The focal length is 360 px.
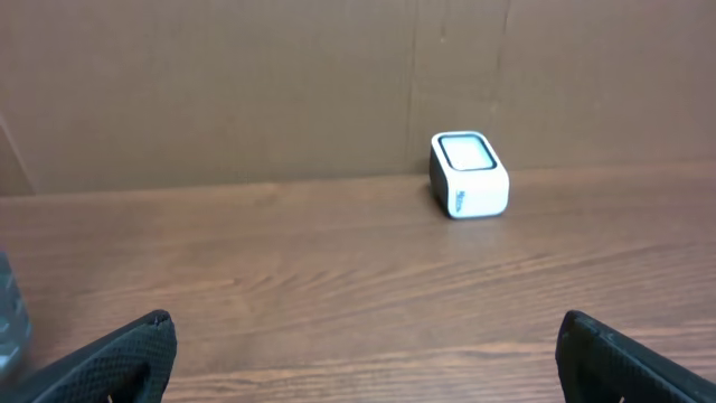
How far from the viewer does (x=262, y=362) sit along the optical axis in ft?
1.021

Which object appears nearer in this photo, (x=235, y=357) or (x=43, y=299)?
(x=235, y=357)

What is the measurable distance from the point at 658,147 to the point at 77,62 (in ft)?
3.323

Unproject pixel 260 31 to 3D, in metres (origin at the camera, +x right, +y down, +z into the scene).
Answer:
(-0.147, -0.253, 0.535)

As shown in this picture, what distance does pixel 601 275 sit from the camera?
0.409 m

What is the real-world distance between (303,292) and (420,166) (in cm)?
36.0

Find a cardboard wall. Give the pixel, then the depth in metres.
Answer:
(280,78), 0.569 metres

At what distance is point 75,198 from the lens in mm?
582

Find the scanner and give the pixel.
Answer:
(469, 174)

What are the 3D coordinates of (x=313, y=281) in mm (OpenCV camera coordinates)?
(-50, 87, 404)

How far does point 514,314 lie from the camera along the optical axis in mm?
358

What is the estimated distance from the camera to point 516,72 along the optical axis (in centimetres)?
59.8

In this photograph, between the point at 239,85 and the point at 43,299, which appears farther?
the point at 239,85

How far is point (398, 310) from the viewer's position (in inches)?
14.31

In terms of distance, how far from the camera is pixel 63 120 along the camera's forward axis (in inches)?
22.45

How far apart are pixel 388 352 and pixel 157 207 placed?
1.405 ft

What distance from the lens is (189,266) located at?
42.7 centimetres

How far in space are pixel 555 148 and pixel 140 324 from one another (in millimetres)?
731

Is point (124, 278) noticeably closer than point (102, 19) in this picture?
Yes
